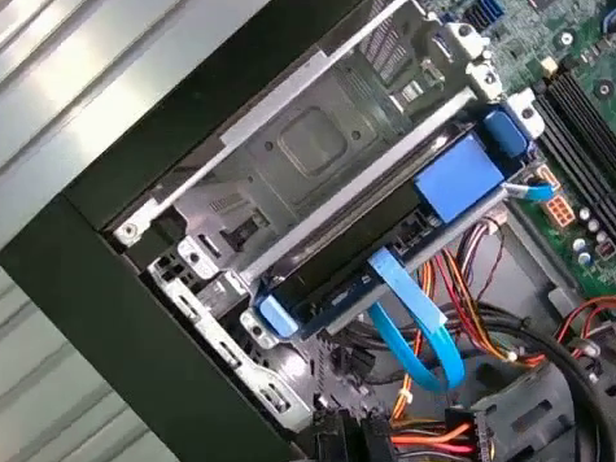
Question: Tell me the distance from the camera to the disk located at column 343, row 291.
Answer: roughly 8 inches

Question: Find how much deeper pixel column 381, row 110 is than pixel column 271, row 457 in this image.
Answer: roughly 6 inches

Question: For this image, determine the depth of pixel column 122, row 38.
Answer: roughly 13 inches

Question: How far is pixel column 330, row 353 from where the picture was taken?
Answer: roughly 12 inches

